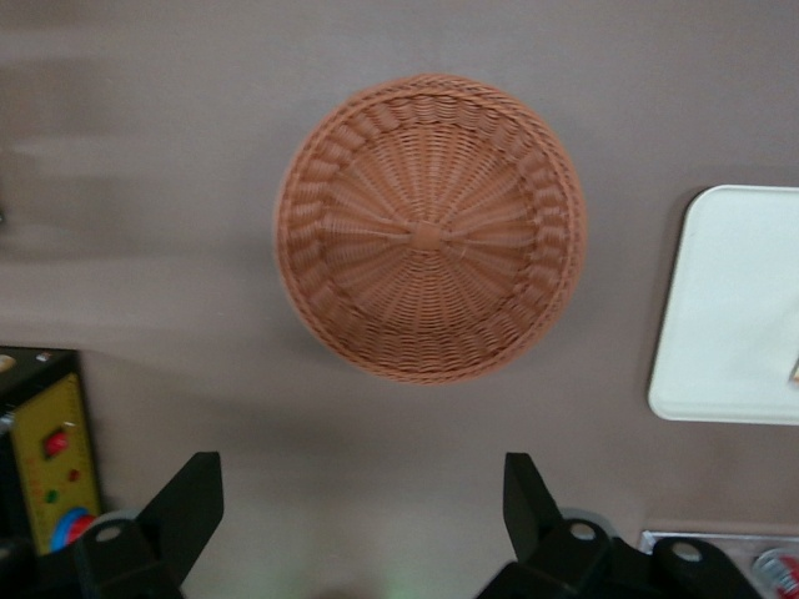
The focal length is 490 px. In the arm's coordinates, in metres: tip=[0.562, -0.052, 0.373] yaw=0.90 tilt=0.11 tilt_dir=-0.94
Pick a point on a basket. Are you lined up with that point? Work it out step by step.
Basket: at (431, 215)
Where the gripper would land: (398, 265)
Error right in the picture ≈ 0.034 m
Error up in the picture ≈ 0.052 m
Picture right, in the arm's axes = (cos(yaw), sin(yaw)) = (cos(0.90), sin(0.90)) = (0.622, 0.783)
Picture up, in the arm's axes = (-sin(yaw), cos(yaw)) = (-0.783, 0.622)
Move = error right × picture right + error up × picture up = 0.034 × (0.622, 0.783) + 0.052 × (-0.783, 0.622) = (-0.020, 0.059) m
Goal = tip + move = (0.562, -0.052) + (-0.020, 0.059) = (0.542, 0.007) m
Length of the move = √((-0.020)² + 0.059²) = 0.062 m
Lined up (within 0.02 m)? 0.062 ≥ 0.02, so no
